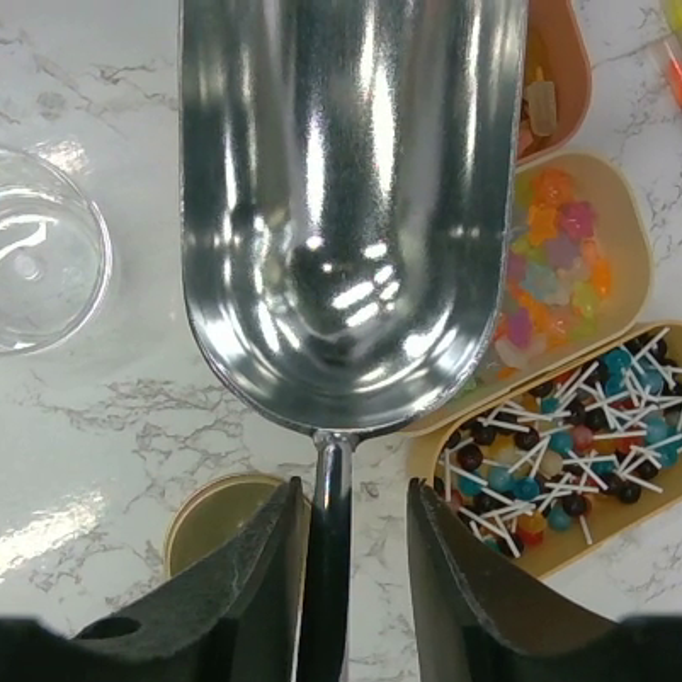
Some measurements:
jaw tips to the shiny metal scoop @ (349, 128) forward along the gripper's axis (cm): 3.6
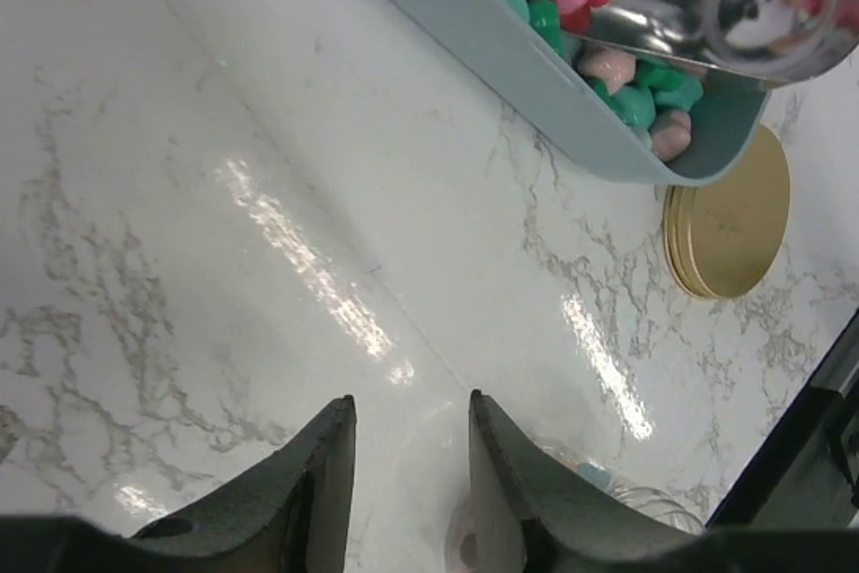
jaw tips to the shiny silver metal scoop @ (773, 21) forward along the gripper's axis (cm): 11.9
